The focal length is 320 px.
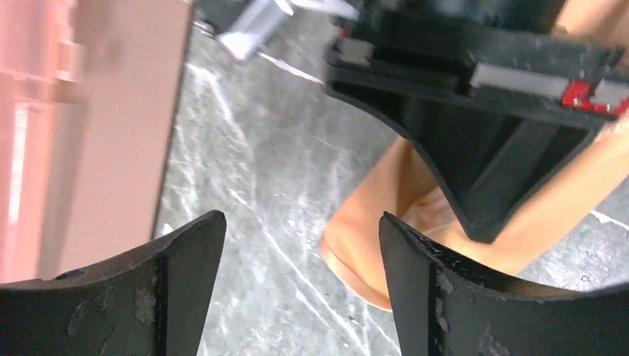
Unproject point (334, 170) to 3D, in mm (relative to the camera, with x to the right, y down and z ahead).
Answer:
(15, -6, 222)

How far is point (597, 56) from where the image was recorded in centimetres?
9.2

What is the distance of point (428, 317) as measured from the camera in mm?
85

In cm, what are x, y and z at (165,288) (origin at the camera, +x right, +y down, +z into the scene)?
(-4.2, 3.1, 9.0)

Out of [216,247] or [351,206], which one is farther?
[351,206]

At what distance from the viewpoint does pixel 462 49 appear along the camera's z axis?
0.321 ft

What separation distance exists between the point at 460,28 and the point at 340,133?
12.7cm

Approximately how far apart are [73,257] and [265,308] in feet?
0.481

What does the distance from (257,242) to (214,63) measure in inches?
5.92

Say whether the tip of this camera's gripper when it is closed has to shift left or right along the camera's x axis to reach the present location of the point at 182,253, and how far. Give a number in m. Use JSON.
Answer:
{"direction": "left", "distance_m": 0.036}

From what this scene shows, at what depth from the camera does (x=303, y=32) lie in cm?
22.4

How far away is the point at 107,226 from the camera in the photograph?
0.251 metres

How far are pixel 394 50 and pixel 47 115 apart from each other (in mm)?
196

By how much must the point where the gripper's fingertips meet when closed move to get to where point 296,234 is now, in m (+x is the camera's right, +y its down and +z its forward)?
(-0.007, 0.023, 0.090)

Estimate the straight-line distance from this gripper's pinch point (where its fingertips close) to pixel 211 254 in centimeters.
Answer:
4.2

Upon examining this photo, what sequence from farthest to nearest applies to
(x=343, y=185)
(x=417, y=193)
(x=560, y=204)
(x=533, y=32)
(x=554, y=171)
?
(x=343, y=185) > (x=417, y=193) > (x=560, y=204) > (x=554, y=171) > (x=533, y=32)

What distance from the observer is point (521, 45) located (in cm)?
9.4

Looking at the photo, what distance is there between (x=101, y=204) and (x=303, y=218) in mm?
151

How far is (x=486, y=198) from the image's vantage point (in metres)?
0.151

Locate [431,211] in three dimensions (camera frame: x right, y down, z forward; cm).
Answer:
(6.9, 1.8, 18.7)

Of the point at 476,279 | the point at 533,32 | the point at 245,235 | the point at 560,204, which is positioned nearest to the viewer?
the point at 476,279

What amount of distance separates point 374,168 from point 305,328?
0.135 meters

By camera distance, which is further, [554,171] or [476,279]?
[554,171]

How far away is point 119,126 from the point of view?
0.229 meters

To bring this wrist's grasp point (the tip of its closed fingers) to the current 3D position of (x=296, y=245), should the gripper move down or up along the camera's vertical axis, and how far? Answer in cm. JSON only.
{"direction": "down", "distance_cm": 3.1}

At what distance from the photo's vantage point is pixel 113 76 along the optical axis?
0.690ft
